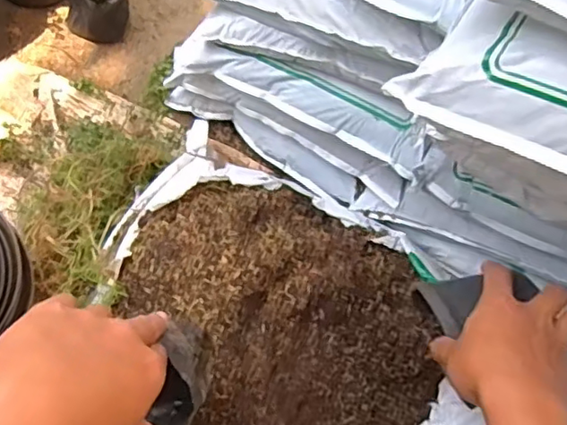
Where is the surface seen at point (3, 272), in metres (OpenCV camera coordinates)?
(-0.251, 0.055, 0.490)

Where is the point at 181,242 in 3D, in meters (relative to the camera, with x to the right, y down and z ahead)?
(-0.114, 0.032, 0.634)

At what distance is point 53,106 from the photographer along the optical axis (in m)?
0.770

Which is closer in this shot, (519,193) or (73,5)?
(519,193)

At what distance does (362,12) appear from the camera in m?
0.558

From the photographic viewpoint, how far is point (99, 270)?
60.2cm

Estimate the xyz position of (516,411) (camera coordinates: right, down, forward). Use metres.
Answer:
(0.143, 0.126, 0.428)

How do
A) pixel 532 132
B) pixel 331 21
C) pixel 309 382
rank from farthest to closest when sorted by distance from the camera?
pixel 309 382
pixel 331 21
pixel 532 132

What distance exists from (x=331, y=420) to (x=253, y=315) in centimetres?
13.4

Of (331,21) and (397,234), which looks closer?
(331,21)

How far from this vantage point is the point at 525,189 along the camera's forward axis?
618 millimetres

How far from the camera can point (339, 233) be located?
0.761 meters

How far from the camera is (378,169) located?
2.504ft

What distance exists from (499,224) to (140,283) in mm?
403

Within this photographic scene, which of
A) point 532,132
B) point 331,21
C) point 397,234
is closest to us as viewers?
point 532,132

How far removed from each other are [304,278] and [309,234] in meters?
0.082

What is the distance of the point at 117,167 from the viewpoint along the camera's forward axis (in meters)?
0.694

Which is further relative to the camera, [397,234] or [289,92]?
[397,234]

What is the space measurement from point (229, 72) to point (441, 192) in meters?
0.278

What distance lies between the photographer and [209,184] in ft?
2.273

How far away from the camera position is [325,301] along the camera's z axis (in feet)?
2.155

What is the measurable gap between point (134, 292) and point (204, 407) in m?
0.139

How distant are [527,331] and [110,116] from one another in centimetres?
53.8
